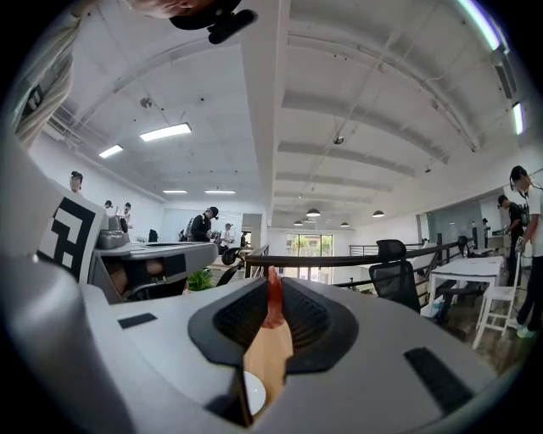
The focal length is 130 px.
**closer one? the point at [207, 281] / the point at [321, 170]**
point at [207, 281]

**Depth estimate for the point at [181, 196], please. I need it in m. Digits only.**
5.55

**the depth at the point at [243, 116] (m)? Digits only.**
2.36

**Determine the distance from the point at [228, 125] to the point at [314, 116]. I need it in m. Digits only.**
1.95

